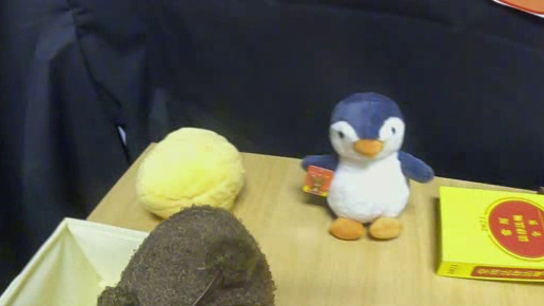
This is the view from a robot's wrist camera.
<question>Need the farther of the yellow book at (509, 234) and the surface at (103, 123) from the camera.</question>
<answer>The surface at (103, 123)</answer>
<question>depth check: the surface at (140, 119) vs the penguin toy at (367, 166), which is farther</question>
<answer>The surface at (140, 119)</answer>
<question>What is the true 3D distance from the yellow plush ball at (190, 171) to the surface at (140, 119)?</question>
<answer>0.520m</answer>
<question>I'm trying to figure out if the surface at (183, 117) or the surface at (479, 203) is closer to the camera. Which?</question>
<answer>The surface at (479, 203)</answer>
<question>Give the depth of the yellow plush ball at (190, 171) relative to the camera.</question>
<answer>0.466m</answer>
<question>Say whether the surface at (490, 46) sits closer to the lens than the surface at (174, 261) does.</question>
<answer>No</answer>
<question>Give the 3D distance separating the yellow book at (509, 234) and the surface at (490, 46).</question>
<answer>0.367m</answer>
